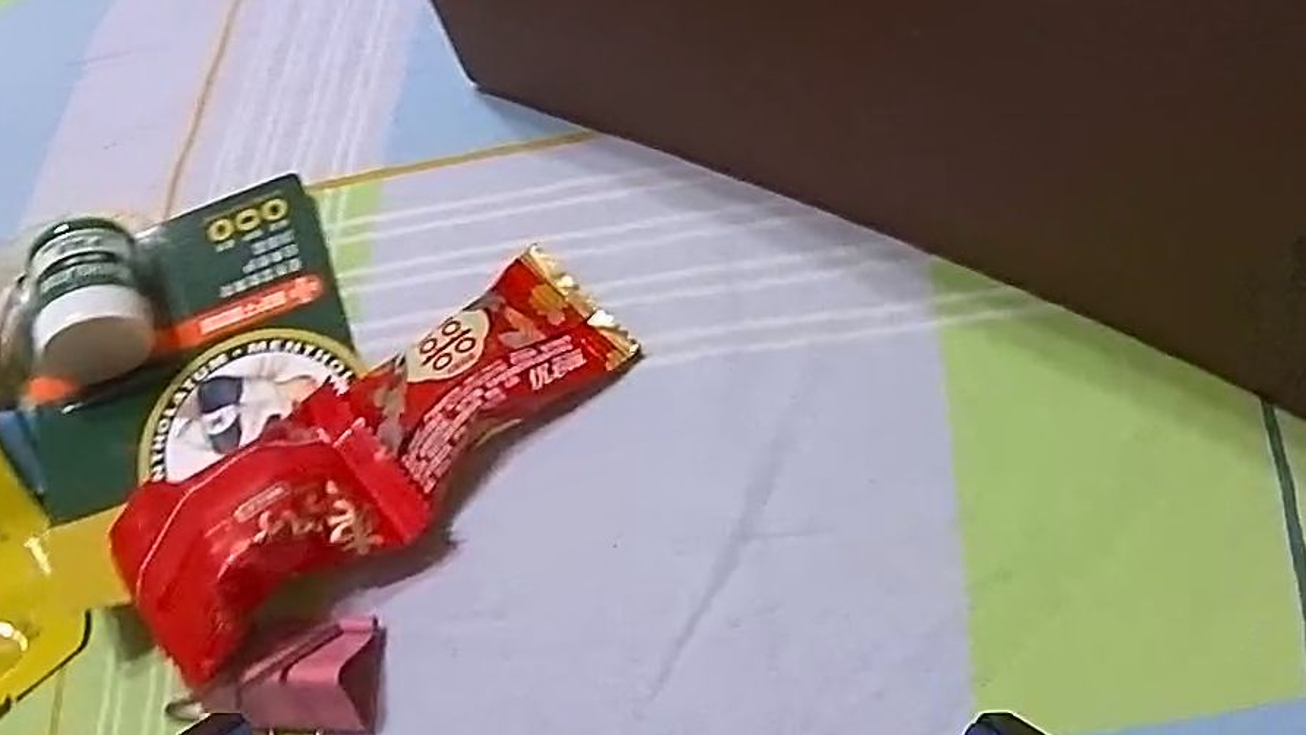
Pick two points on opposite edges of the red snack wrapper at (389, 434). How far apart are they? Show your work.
Actual span ≈ 12.7 cm
Edge pixels: (139, 608), (586, 299)
Span in the image = sqrt((586 - 139)^2 + (608 - 299)^2) = 543 px
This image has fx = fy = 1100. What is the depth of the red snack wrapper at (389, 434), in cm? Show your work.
Distance from the camera = focal length * actual span / span in the image = 1100 * 12.7 / 543 = 25.7 cm
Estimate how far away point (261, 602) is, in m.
0.232
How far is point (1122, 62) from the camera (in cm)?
16.1
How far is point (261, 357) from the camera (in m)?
0.275
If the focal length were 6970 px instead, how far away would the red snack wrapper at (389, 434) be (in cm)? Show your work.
Distance from the camera = focal length * actual span / span in the image = 6970 * 12.7 / 543 = 163.0 cm
